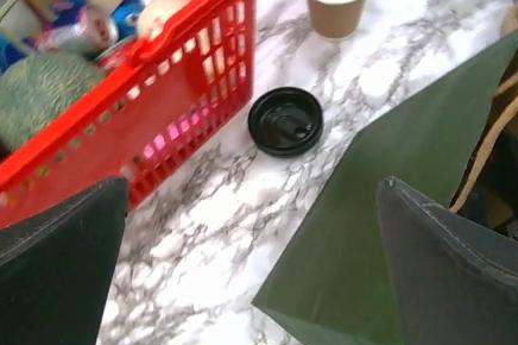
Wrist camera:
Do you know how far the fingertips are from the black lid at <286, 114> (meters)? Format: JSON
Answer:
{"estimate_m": 0.428}
